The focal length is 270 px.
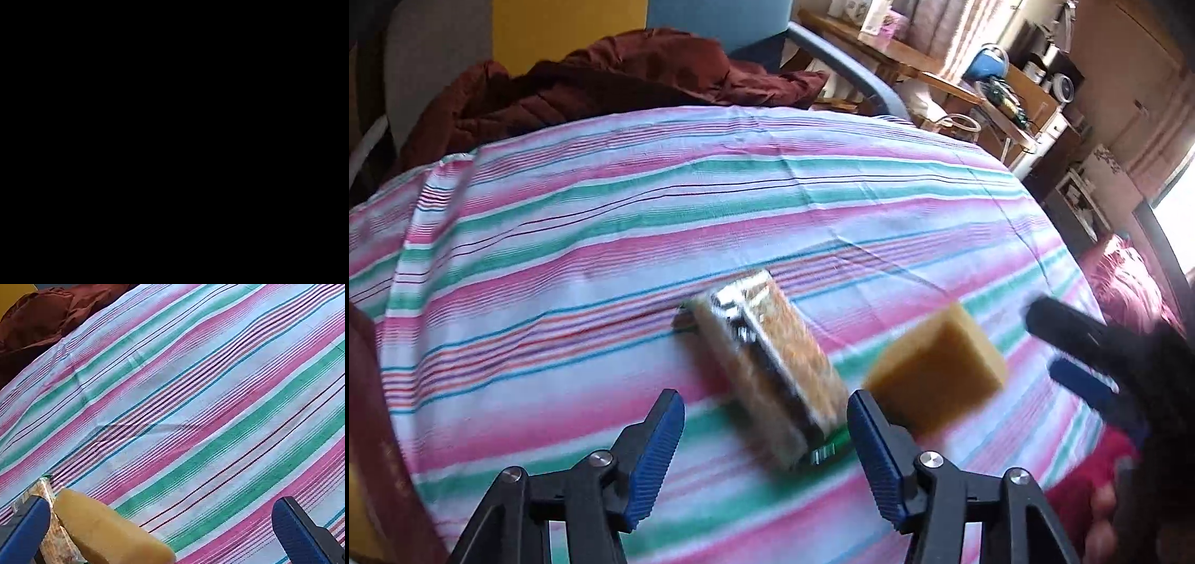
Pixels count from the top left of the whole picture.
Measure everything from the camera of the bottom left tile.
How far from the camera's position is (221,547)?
15.9 cm

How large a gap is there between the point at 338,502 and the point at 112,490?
0.558 ft

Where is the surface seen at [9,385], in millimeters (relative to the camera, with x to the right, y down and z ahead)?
(-254, -60, 359)

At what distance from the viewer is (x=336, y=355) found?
19.3 cm

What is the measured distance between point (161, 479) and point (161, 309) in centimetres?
20.7

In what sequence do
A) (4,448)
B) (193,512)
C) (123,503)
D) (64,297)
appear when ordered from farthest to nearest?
(64,297) → (4,448) → (123,503) → (193,512)

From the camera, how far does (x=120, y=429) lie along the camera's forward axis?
237 millimetres

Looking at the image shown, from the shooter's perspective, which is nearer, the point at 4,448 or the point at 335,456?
the point at 335,456

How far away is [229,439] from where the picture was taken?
0.643ft

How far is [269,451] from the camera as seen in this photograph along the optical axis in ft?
0.591

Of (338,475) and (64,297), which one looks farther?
(64,297)

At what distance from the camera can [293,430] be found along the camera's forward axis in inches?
7.06

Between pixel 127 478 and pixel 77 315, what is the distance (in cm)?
30.4

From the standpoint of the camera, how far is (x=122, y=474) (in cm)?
21.4

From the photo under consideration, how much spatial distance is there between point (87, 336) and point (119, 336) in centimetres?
6.0

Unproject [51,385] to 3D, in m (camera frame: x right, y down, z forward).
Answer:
(-0.149, -0.047, 0.306)

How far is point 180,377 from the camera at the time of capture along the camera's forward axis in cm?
24.1
